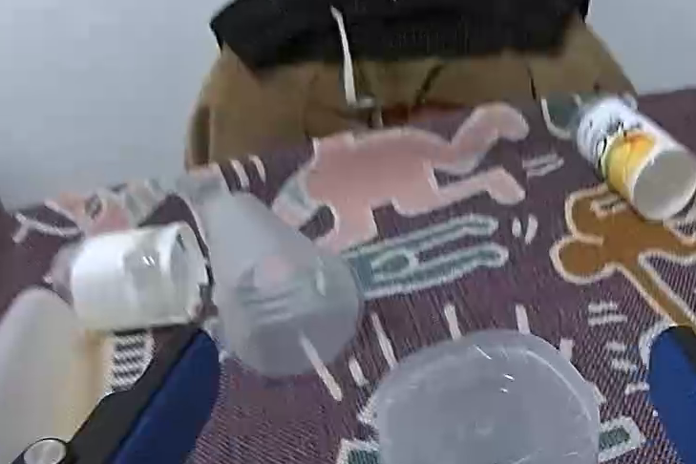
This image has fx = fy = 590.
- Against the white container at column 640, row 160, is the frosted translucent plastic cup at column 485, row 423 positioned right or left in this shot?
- left
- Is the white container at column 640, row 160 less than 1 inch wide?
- no
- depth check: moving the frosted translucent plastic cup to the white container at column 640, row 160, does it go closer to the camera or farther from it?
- farther
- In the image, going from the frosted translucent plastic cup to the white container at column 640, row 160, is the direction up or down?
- up
